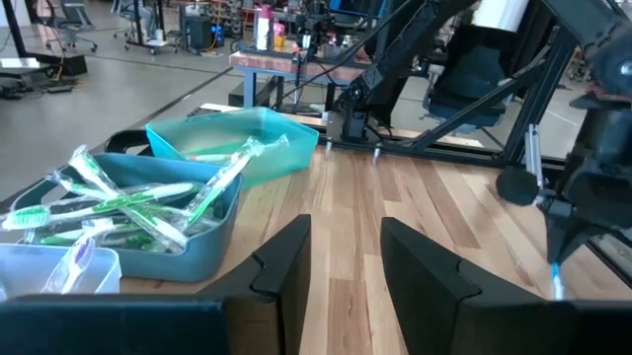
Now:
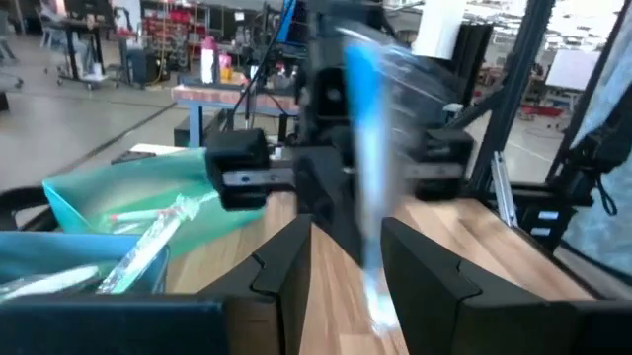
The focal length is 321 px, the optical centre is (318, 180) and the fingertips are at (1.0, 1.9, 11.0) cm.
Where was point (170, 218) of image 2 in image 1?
[242, 154]
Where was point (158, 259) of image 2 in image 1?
[234, 183]
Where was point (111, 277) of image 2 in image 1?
[201, 192]
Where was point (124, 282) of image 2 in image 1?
[211, 195]
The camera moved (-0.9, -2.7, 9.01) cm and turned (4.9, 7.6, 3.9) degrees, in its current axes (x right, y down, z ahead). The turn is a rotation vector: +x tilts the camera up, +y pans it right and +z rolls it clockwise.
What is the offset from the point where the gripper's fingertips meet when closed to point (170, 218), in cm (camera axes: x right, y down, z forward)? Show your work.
Match in image 1: (242, 154)
Lens distortion: small
Without the rotation = (242, 154) rotated by (-4.9, -7.6, -3.9) degrees = (195, 188)
Shift in y = 188 - 218 = -30 px
Pixels from centre = 188 - 180 = 8 px
Depth = (focal length * move down - pixels from centre * move ahead) / shift = (321 * (-2.7) - 8 * 9.01) / (-30) = (-866.7 - 72.08) / (-30) = -938.78 / (-30) = 31.3 cm
Right of the camera = (x - centre x) * depth / focal length = (170 - 318) * 31.3 / 321 = -14.4 cm
Down from the camera = (y - centre y) * depth / focal length = (218 - 180) * 31.3 / 321 = 3.7 cm
From the fingertips = (right, down, depth) - fingertips = (-14.4, 3.7, 31.3) - (1.0, 1.9, 11.0) = (-15.4, 1.8, 20.3) cm
Between the fingers? no
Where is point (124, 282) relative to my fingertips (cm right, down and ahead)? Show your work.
Match in image 1: (211, 195)
Lens distortion: small
Without the rotation = (211, 195) rotated by (-4.9, -7.6, -3.9) degrees = (162, 234)
Shift in y = 234 - 282 = -48 px
Pixels from centre = 234 - 180 = 54 px
Depth = (focal length * move down - pixels from centre * move ahead) / shift = (321 * (-2.7) - 54 * 9.01) / (-48) = (-866.7 - 486.54) / (-48) = -1353.24 / (-48) = 28.2 cm
Right of the camera ≈ -17.2 cm
Down from the camera ≈ 9.1 cm
From the fingertips = (right, down, depth) - fingertips = (-17.2, 9.1, 28.2) - (1.0, 1.9, 11.0) = (-18.2, 7.2, 17.2) cm
Between the fingers? no
